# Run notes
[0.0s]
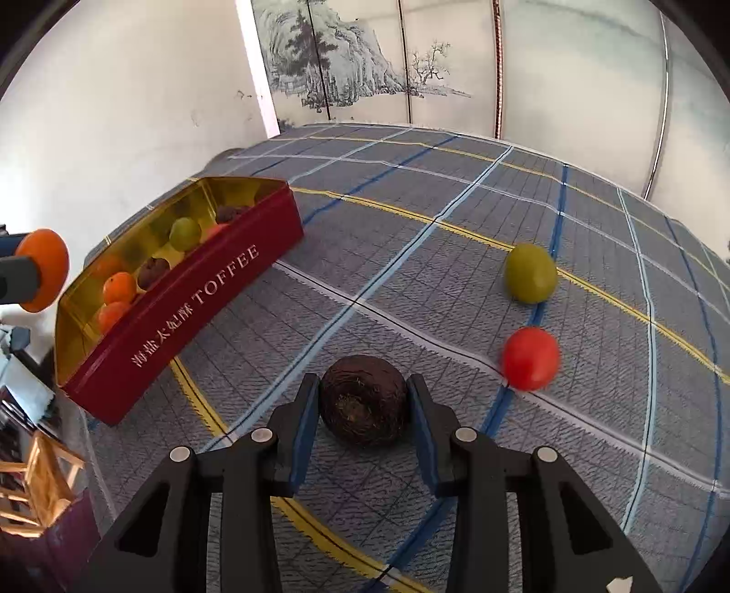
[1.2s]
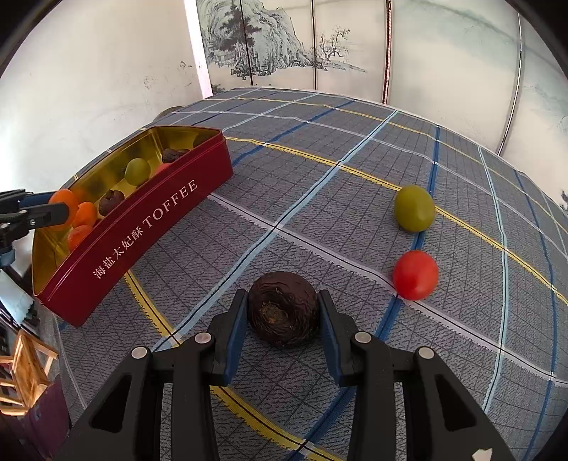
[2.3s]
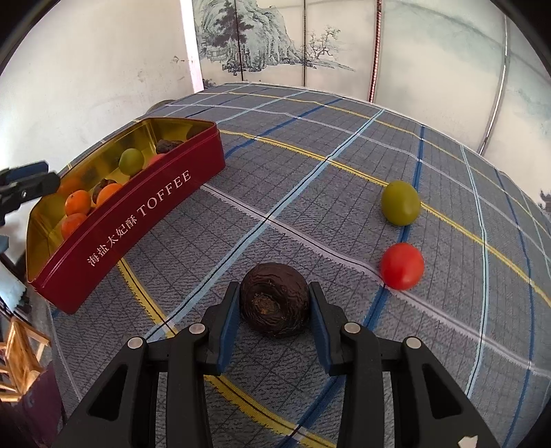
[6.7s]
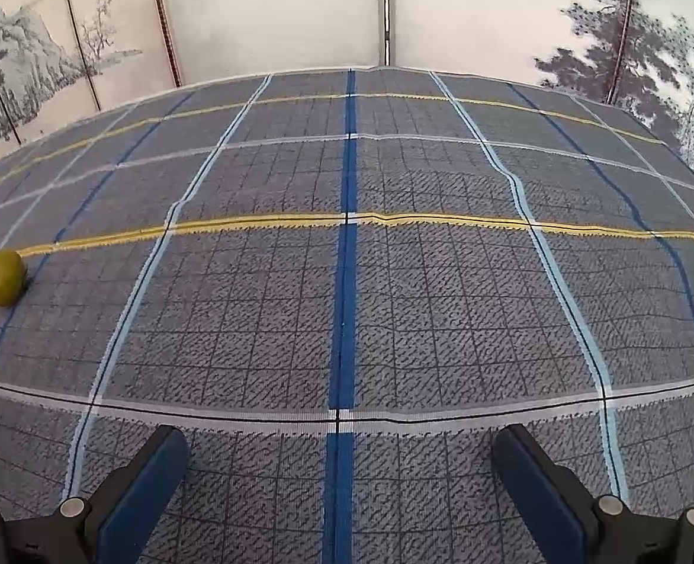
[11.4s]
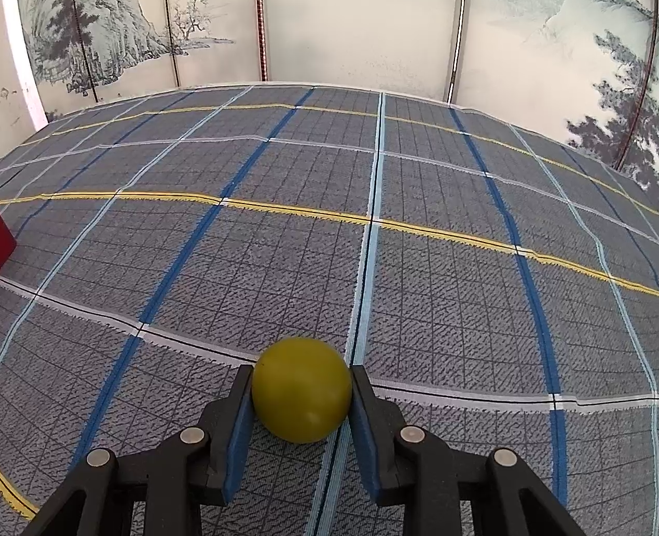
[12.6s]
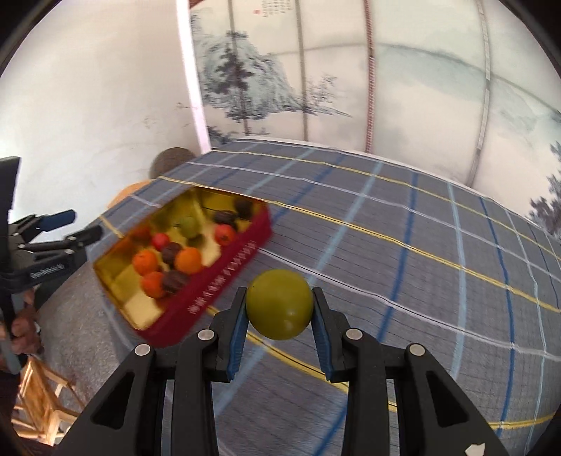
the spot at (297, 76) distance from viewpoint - 97.0 centimetres
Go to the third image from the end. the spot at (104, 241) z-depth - 19.3 centimetres
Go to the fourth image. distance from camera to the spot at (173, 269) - 16.9 centimetres
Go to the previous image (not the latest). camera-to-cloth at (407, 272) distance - 17.1 centimetres
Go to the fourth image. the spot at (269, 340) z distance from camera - 13.8 centimetres
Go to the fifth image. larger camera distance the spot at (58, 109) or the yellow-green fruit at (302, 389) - the spot at (58, 109)
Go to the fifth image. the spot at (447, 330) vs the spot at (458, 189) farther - the spot at (458, 189)
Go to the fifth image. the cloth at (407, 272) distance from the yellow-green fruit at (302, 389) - 10.1 centimetres
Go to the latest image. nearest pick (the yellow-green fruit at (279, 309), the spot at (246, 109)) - the yellow-green fruit at (279, 309)
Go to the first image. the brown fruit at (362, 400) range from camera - 10.3 centimetres
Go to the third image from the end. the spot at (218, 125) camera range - 30.2 centimetres
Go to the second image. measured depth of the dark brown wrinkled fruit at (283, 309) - 10.2 centimetres
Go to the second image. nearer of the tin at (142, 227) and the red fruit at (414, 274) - the red fruit
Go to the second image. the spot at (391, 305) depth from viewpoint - 12.0 centimetres
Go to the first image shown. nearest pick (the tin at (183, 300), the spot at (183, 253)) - the tin at (183, 300)
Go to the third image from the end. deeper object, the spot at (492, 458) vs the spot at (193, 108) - the spot at (193, 108)
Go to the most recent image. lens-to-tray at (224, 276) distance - 24.4 centimetres
